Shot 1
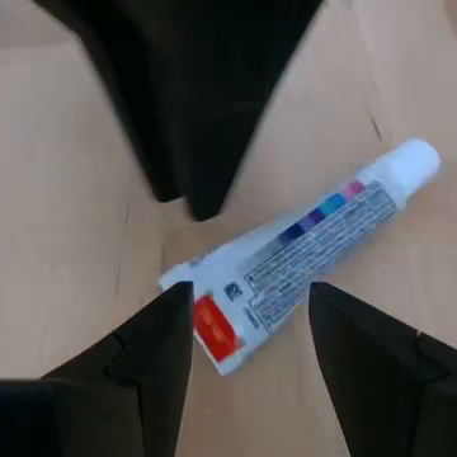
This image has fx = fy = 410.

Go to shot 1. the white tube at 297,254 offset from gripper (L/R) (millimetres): right by 16
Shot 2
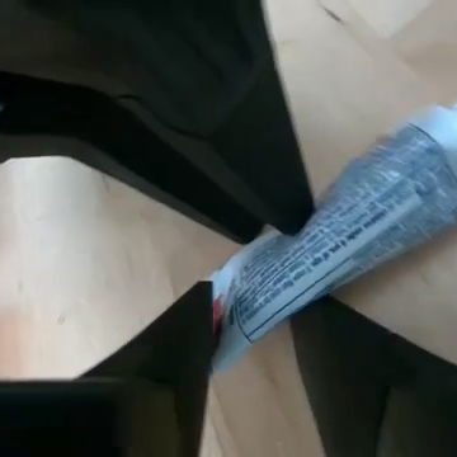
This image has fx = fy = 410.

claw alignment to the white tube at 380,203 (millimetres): right by 26, up by 30
